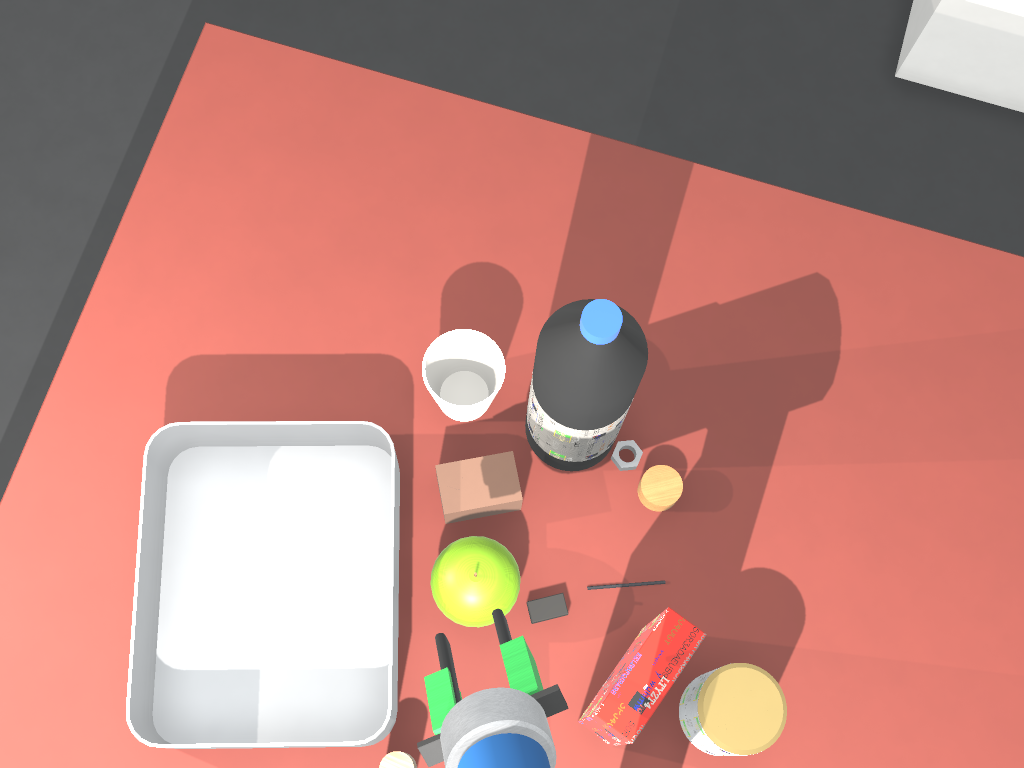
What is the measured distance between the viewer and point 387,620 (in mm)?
1173

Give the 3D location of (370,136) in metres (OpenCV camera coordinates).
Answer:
(-0.145, -0.253, 1.314)

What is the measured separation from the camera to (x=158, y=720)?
1.14m

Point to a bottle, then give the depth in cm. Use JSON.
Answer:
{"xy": [583, 382], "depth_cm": 98.1}

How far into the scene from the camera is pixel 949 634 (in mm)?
1187

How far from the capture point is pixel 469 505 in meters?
1.16

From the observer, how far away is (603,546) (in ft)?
3.94

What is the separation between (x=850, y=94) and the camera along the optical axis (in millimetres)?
2185

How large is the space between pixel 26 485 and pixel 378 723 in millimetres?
398

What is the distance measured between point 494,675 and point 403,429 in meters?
0.25

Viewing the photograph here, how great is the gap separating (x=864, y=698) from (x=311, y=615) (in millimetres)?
509

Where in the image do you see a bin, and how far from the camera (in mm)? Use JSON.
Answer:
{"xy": [266, 586], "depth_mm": 1178}

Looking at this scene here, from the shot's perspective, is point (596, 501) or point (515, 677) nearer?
point (515, 677)

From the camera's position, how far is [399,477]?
120.4 cm

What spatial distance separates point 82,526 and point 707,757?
0.61m

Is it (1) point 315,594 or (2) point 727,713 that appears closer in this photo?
(2) point 727,713

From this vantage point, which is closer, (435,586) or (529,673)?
(529,673)

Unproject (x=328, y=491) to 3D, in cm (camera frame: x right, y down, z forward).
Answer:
(-17.2, 10.1, 120.5)

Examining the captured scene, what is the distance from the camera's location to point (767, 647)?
3.866ft
